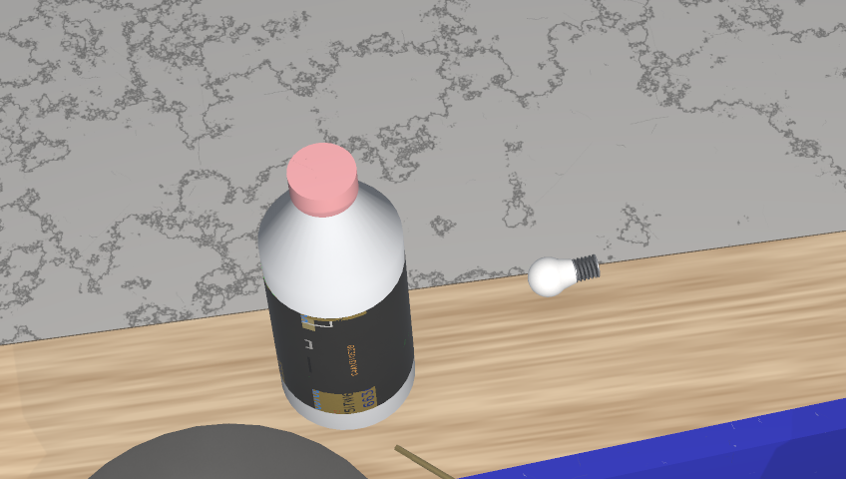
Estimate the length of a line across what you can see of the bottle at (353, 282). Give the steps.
Real size ≈ 6.3 cm
Endpoints: (266, 297), (406, 274)
Size in pixels = √((406 − 266)² + (297 − 274)²) = 142 px
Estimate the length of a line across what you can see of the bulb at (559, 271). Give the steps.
Real size ≈ 3.5 cm
Endpoints: (529, 282), (596, 260)
Size in pixels = √((596 − 529)² + (282 − 260)²) = 71 px
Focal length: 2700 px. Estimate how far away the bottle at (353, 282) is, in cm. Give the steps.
Depth = focal length × real size / size in pixels = 2700 × 6.3 / 142 = 119.8 cm
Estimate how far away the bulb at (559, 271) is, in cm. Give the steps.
Depth = focal length × real size / size in pixels = 2700 × 3.5 / 71 = 133.1 cm
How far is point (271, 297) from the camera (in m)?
1.202
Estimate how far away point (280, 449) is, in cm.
125.0
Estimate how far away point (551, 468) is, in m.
1.005
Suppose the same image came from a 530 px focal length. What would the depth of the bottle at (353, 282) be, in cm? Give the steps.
Depth = focal length × real size / size in pixels = 530 × 6.3 / 142 = 23.5 cm
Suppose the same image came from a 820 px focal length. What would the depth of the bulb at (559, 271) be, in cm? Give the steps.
Depth = focal length × real size / size in pixels = 820 × 3.5 / 71 = 40.4 cm
